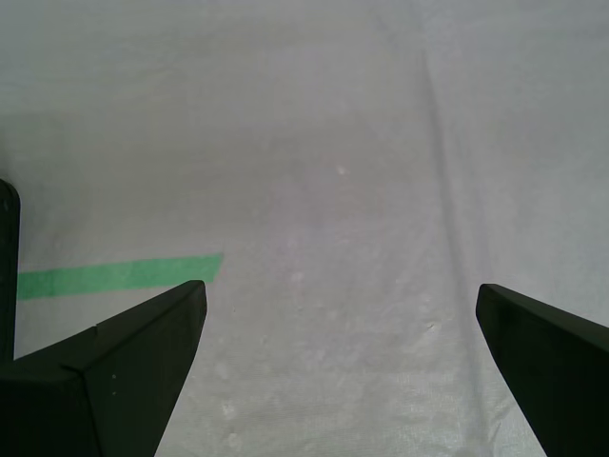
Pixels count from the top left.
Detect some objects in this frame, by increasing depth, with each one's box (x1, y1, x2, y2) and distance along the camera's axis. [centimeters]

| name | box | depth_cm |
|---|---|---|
| green tape strip | [17, 254, 223, 300] | 25.4 |
| black plastic object | [0, 180, 20, 366] | 25.5 |

